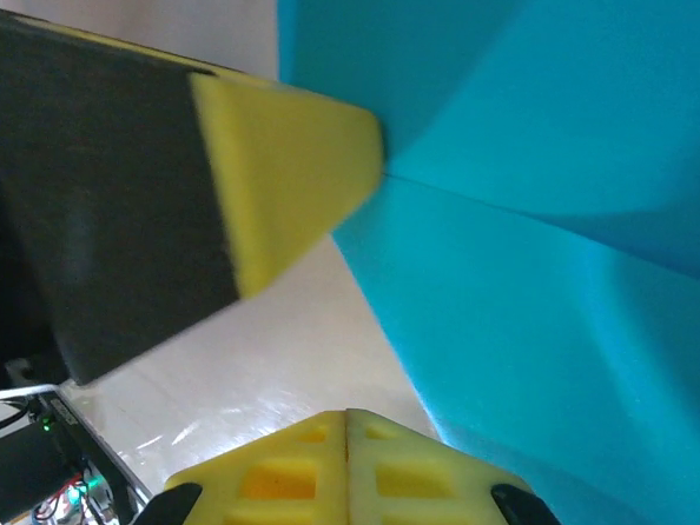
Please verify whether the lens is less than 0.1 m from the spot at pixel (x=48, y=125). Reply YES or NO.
YES
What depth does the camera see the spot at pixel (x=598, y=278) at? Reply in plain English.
Somewhere near 0.074 m.
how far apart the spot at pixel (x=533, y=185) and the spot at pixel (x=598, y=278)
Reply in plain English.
They're about 0.018 m apart.
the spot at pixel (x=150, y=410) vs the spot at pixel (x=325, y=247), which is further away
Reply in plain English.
The spot at pixel (x=150, y=410) is further away.
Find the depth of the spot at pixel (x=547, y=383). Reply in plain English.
Somewhere near 0.084 m.
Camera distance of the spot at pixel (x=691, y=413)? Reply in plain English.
I'd estimate 0.070 m.
